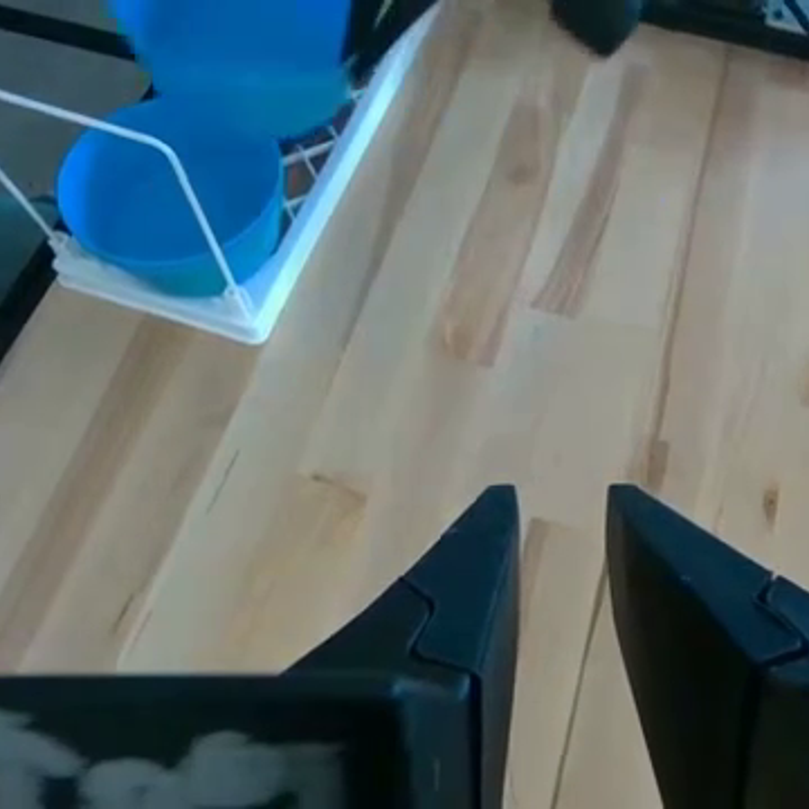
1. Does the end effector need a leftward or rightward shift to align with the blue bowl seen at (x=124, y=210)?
left
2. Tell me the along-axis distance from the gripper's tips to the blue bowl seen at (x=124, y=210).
about 34.7cm
